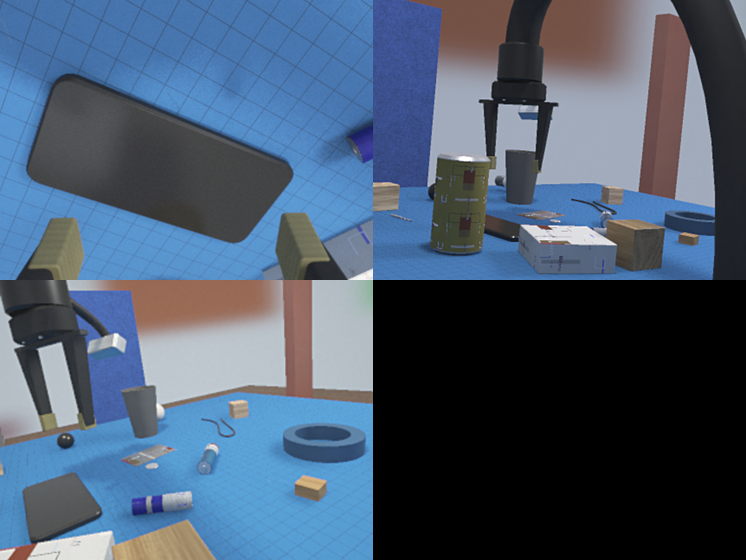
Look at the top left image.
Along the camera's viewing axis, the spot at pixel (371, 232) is 24.2 cm out.
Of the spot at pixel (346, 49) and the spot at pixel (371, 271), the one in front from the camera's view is the spot at pixel (346, 49).
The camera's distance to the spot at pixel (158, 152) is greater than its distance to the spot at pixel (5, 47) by 2.8 cm.
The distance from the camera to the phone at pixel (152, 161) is 20.2 cm.
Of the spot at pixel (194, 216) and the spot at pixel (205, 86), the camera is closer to the spot at pixel (205, 86).
